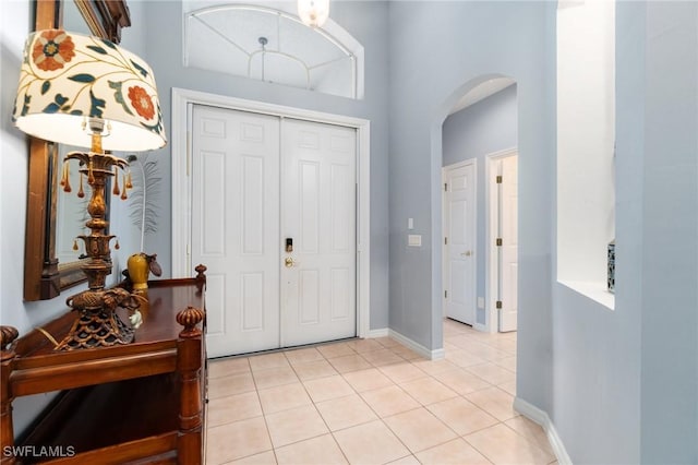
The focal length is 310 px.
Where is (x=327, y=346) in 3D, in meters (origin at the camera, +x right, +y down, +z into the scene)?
(-0.22, 1.17, 3.18)

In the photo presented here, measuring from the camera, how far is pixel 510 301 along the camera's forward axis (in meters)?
3.75

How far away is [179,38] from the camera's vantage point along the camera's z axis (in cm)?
264

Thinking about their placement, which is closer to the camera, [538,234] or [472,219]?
[538,234]

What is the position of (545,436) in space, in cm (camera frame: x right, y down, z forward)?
(114, 117, 178)

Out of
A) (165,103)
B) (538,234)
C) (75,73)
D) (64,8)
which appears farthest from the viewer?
(165,103)

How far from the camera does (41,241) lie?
2.92 feet

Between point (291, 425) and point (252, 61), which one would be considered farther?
point (252, 61)

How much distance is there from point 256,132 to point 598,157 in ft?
8.69

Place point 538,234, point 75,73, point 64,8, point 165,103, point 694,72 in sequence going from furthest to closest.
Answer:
point 165,103, point 538,234, point 64,8, point 694,72, point 75,73

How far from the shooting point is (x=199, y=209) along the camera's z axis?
277 centimetres

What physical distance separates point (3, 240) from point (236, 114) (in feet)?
7.93

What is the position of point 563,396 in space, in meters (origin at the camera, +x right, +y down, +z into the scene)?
(1.12, 0.85, 1.60)

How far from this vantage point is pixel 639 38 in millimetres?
920

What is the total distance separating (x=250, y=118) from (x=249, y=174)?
0.53 meters

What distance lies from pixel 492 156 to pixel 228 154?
9.65 ft

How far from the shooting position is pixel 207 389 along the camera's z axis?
2287 millimetres

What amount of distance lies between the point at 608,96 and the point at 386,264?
2367mm

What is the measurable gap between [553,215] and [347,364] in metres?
2.00

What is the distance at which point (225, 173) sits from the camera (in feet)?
9.41

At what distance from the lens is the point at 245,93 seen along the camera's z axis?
2883 mm

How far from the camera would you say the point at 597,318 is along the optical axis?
1.24 meters
